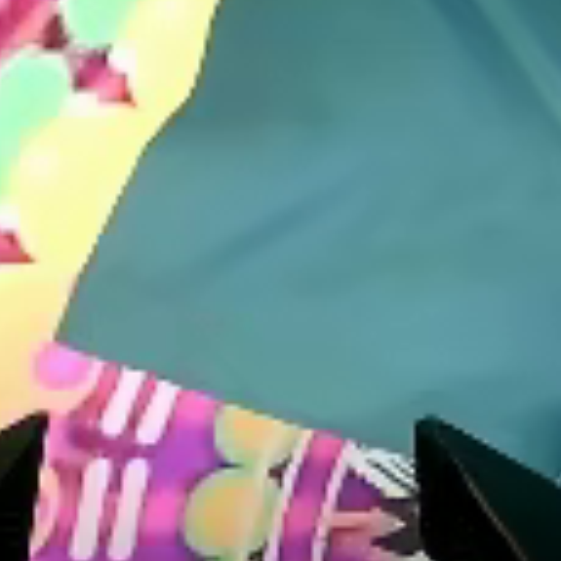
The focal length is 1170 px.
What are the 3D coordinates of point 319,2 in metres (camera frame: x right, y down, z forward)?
(0.012, -0.084, 0.354)

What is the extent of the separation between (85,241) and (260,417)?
0.090 m

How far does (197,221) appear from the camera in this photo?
1.192 feet

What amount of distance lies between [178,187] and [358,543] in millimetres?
155

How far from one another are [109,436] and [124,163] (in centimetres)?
9.2

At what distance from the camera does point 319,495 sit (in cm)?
42.0

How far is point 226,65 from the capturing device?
0.353 m

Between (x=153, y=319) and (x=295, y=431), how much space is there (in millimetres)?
70

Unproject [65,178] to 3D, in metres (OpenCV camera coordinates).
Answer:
(-0.065, -0.031, 0.350)

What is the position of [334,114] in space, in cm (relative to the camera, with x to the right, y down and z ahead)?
(1.7, -5.2, 36.6)

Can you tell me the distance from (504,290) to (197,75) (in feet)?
0.432

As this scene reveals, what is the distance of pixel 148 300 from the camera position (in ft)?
1.209

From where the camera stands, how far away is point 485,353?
413 mm

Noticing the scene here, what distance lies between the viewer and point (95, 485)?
1.270 ft

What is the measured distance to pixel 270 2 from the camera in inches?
13.85

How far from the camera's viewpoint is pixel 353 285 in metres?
0.390

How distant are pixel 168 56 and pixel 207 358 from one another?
99 millimetres

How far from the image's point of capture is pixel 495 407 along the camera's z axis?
0.421 meters
